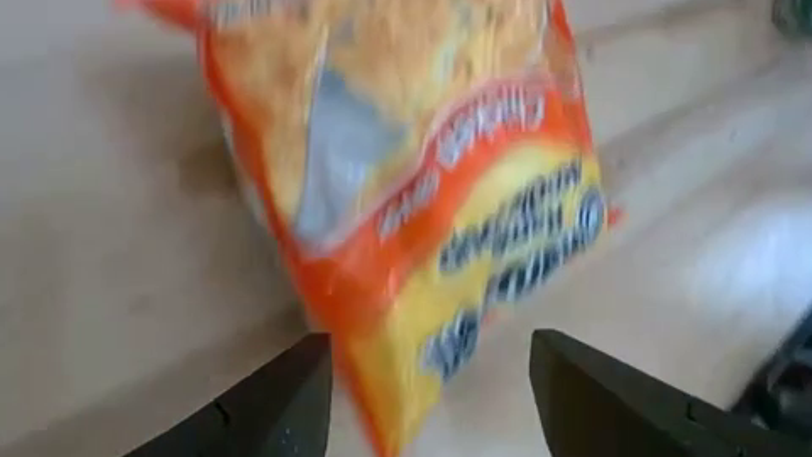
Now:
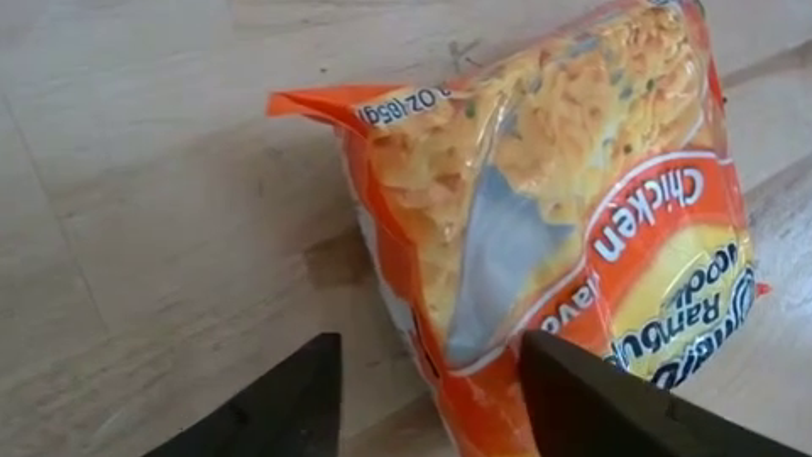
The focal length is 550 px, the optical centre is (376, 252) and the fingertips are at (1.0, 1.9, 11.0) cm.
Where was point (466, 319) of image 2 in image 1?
[311, 204]
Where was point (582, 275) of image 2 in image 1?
[423, 174]
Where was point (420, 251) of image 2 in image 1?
[263, 136]
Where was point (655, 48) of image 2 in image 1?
out of view
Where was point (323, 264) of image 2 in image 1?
[196, 175]
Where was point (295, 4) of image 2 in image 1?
out of view
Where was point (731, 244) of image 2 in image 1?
[574, 164]
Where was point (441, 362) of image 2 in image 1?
[289, 242]
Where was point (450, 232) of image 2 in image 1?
[291, 121]
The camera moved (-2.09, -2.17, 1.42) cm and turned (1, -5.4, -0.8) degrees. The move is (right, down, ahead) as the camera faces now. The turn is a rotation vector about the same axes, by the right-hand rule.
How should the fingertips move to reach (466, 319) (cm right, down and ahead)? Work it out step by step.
Same point in image 1: (311, 204)
Lens distortion: small
Without the rotation = (311, 204) rotated by (-1, 5.4, 0.8) degrees = (364, 213)
Disparity in y = 213 − 319 = -106 px
Pixels from centre = 213 − 252 = -39 px
Depth = (focal length × move down − pixels from centre × move ahead) / disparity = (550 × (-2.17) − (-39) × 1.42) / (-106) = (-1193.5 − (-55.38)) / (-106) = -1138.12 / (-106) = 10.7 cm
Right of the camera = (x − centre x) × depth / focal length = (466 − 376) × 10.7 / 550 = 1.8 cm
Down from the camera = (y − centre y) × depth / focal length = (319 − 252) × 10.7 / 550 = 1.3 cm
Offset = (right, down, depth) − fingertips = (1.8, 1.3, 10.7) − (1.0, 1.9, 11.0) = (0.8, -0.6, -0.3) cm
Would closing now pinch that exact spot? yes
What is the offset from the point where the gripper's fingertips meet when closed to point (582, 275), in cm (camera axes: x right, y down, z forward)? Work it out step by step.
Same point in image 1: (423, 174)
Lens distortion: small
Without the rotation = (423, 174) rotated by (-1, 5.4, 0.8) degrees = (477, 184)
Disparity in x = 477 − 582 = -105 px
Pixels from centre = 477 − 376 = 101 px
Depth = (focal length × move right − pixels from centre × move ahead) / disparity = (550 × (-2.09) − 101 × 1.42) / (-105) = (-1149.5 − 143.42) / (-105) = -1292.92 / (-105) = 12.3 cm
Right of the camera = (x − centre x) × depth / focal length = (582 − 376) × 12.3 / 550 = 4.6 cm
Down from the camera = (y − centre y) × depth / focal length = (275 − 252) × 12.3 / 550 = 0.5 cm
Offset = (right, down, depth) − fingertips = (4.6, 0.5, 12.3) − (1.0, 1.9, 11.0) = (3.6, -1.4, 1.3) cm
Would closing now pinch that exact spot? no
